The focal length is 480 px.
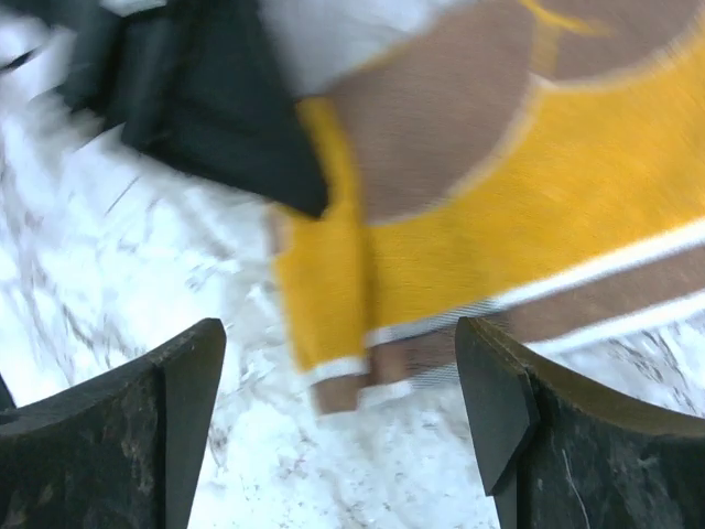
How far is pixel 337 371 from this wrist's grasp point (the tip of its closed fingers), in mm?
70

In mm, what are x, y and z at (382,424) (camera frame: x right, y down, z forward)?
(14, 73, 217)

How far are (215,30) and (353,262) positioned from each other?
0.10 metres

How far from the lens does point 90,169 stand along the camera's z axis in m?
0.27

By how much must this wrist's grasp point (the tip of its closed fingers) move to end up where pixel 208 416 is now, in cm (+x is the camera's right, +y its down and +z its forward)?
(-3.7, 2.3, -1.5)

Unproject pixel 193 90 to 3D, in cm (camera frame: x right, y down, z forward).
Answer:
(-5.9, -6.4, 17.7)

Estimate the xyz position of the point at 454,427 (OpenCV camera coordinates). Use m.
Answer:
(0.045, 0.071, 0.207)

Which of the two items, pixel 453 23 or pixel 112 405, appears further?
pixel 453 23

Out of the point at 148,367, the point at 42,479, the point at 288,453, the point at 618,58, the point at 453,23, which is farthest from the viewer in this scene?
the point at 288,453

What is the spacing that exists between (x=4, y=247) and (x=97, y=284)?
7.4 cm

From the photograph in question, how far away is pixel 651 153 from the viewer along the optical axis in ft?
0.60

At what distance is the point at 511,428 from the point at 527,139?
0.14m

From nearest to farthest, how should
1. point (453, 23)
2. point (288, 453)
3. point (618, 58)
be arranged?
point (618, 58)
point (453, 23)
point (288, 453)

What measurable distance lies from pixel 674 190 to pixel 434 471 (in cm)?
15.2

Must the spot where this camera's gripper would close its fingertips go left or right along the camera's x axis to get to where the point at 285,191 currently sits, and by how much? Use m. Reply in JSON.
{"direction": "left", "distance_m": 0.025}

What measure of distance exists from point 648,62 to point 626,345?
0.370ft

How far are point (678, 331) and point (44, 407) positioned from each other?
0.674 ft

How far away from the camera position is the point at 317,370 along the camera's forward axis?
216mm

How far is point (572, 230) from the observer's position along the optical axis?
7.55 inches

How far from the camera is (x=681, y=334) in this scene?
18.1cm

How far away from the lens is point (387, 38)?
0.714ft

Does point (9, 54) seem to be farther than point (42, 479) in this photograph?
Yes

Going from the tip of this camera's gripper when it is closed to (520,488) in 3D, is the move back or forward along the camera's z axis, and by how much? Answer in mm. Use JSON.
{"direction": "back", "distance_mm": 56}

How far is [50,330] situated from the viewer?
0.28 metres

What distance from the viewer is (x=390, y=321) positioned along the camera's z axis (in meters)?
0.21

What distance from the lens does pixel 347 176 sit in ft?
0.71
